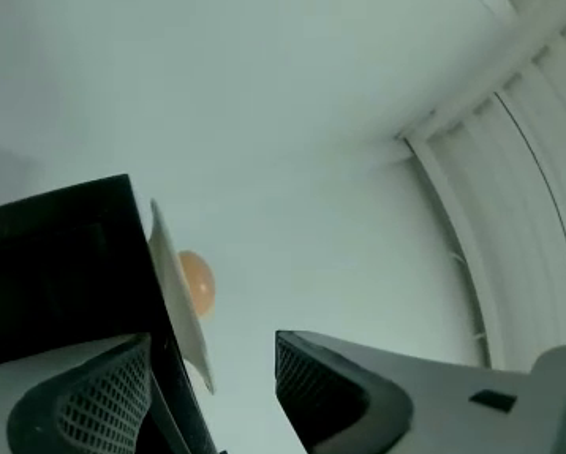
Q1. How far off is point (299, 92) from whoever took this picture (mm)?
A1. Somewhere near 782mm.

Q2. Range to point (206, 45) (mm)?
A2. Estimated at 465mm.

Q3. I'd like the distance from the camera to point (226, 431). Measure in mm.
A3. I'd estimate 719mm.

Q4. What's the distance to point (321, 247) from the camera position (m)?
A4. That's 1.098m.

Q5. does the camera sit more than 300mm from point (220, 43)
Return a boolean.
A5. true

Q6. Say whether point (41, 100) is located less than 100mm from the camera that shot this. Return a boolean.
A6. false

